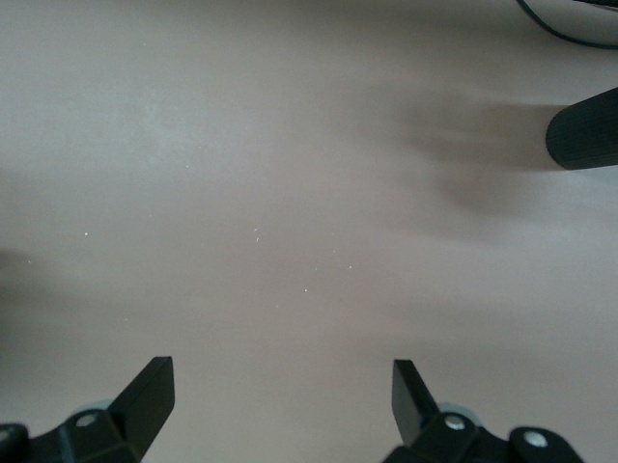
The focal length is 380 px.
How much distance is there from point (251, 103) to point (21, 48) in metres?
0.351

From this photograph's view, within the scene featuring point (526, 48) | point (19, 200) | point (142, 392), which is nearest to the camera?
point (142, 392)

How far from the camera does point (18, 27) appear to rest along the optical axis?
0.548 metres

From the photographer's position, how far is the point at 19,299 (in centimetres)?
58.6

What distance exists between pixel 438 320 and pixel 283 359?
0.819 ft

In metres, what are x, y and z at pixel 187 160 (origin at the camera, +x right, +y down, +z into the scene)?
(-0.186, -0.109, 0.561)

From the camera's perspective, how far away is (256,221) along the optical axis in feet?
1.863

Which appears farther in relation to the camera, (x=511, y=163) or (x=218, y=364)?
(x=218, y=364)

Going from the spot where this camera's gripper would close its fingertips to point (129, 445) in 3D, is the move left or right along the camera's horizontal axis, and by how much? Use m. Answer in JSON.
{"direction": "left", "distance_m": 0.046}

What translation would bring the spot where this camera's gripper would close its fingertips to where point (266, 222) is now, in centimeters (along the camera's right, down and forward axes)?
(-5.7, -7.6, 40.4)

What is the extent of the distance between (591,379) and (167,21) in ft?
2.779

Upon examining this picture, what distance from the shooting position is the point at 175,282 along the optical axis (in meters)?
0.579

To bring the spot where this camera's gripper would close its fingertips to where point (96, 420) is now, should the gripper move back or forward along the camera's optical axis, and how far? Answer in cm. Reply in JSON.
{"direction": "back", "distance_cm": 5.7}

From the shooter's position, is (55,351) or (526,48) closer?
(526,48)

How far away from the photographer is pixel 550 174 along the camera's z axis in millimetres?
553

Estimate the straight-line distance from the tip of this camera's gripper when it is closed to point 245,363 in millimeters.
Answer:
459

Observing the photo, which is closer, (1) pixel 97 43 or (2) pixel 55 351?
(1) pixel 97 43

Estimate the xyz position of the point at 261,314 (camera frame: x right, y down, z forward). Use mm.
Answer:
(-78, 128, 581)

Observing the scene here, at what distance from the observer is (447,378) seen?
58.5cm

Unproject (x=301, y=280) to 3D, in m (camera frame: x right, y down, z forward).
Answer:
(-0.015, 0.073, 0.575)

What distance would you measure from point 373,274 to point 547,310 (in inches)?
10.90

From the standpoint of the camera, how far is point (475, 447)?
97 mm

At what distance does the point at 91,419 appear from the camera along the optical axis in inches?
4.27

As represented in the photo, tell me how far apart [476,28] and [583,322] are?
0.474 metres

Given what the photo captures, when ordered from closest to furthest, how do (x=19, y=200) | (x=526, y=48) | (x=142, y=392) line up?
1. (x=142, y=392)
2. (x=526, y=48)
3. (x=19, y=200)

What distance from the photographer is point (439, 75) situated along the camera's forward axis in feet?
1.780

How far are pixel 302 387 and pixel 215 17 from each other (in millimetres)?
576
